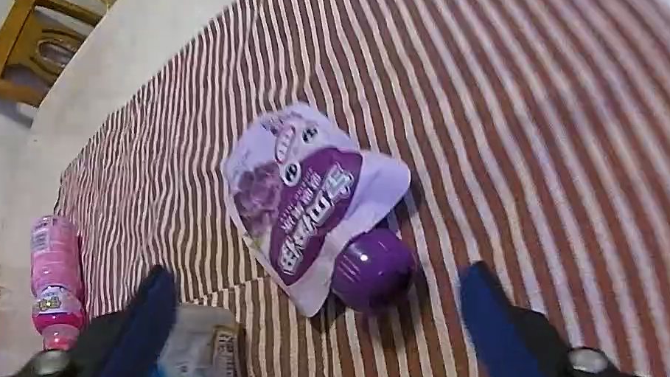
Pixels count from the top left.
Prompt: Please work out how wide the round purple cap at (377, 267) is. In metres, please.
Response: Around 0.031 metres, I'd say.

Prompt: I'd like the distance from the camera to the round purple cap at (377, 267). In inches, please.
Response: Roughly 6.3 inches from the viewpoint.

